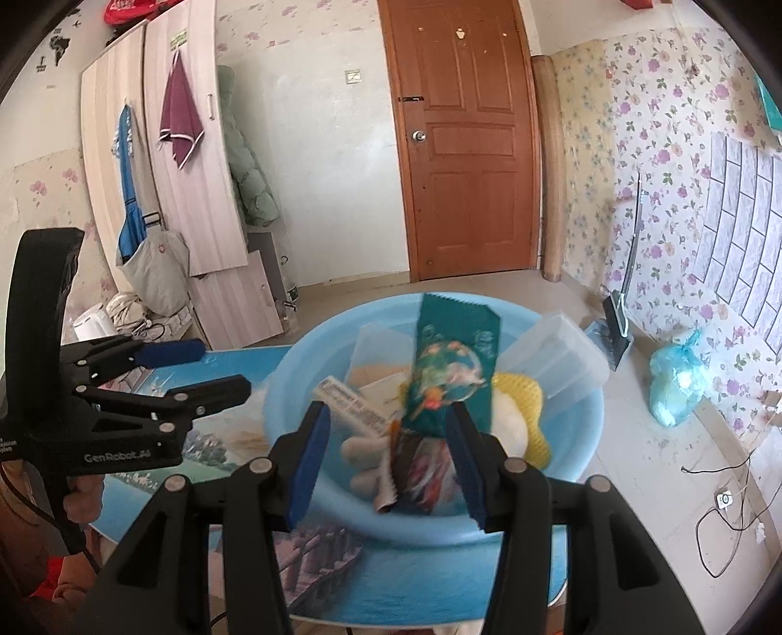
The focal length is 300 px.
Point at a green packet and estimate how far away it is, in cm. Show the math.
Pixel: (457, 336)
Endpoints: (414, 363), (492, 375)
Apparent size = √((492 − 414)² + (375 − 363)²) = 79 px
True size ≈ 4.6 cm
Distance from the camera = focal length × true size ÷ apparent size = 300 × 4.6 ÷ 79 = 17.5 cm
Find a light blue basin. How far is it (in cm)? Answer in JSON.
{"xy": [321, 353], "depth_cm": 27.5}
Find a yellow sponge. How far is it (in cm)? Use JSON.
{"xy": [522, 389], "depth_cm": 16.7}
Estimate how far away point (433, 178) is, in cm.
157.5
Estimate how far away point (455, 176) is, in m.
1.590
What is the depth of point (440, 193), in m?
1.634
